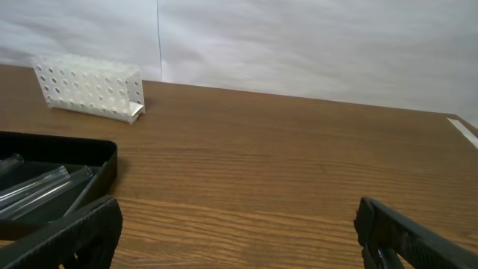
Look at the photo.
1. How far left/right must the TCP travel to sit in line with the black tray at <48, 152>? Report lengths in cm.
26.5cm left
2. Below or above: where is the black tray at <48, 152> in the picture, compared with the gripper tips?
above
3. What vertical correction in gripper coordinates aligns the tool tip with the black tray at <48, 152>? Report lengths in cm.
10.4cm down
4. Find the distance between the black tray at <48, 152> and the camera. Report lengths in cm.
33.5cm
